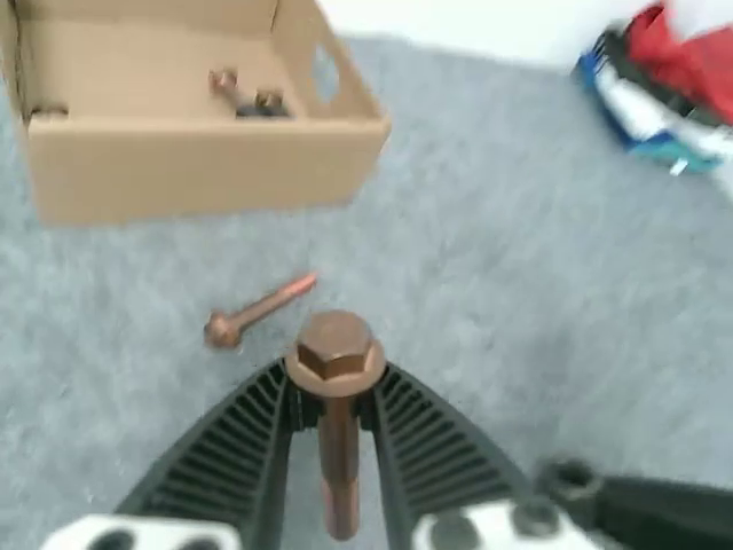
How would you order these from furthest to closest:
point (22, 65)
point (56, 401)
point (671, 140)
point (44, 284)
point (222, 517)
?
point (671, 140) → point (22, 65) → point (44, 284) → point (56, 401) → point (222, 517)

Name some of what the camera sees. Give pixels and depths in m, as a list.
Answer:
- bolt [335,350]: 0.103 m

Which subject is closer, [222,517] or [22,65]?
[222,517]

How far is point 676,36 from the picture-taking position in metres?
0.59

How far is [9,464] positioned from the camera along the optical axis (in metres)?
0.21

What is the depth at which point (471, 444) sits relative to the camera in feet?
0.30

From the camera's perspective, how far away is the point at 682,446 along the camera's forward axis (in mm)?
357

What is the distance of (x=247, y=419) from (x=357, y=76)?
290mm

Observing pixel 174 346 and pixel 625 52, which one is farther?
pixel 625 52

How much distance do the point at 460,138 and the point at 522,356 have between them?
8.52 inches

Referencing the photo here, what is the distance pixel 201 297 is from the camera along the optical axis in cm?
28.1

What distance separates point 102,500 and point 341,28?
445 millimetres

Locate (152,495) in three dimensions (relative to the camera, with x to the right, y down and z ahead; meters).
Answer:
(-0.032, 0.033, 0.079)

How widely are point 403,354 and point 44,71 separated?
0.932 ft

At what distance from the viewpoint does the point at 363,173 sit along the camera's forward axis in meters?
0.34

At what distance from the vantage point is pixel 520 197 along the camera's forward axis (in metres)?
0.45

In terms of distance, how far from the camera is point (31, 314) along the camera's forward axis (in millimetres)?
243

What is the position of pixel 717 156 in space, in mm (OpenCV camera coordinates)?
(401, -135, 588)
